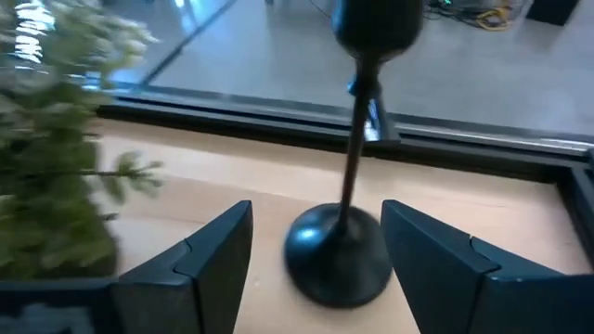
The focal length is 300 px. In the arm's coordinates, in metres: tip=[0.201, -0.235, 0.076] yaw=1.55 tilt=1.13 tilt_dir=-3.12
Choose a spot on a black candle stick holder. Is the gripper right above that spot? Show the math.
Black candle stick holder: at (339, 257)
Going straight down, the gripper lands at: (327, 301)
Error right in the image: about 0.010 m
Error up in the image: about 0.023 m
Image right, in the arm's axes = (cos(yaw), sin(yaw)) = (cos(1.55), sin(1.55)) = (0.021, 1.000)
Image up, in the arm's axes = (-sin(yaw), cos(yaw)) = (-1.000, 0.021)
Move = error right * image right + error up * image up = 0.010 * (0.021, 1.000) + 0.023 * (-1.000, 0.021) = (-0.023, 0.010) m
Goal = tip + move = (0.201, -0.235) + (-0.023, 0.010) = (0.178, -0.225) m
Length of the move = sqrt((-0.023)^2 + 0.010^2) = 0.025 m
Lined up (within 0.02 m)? 0.025 >= 0.02, so no
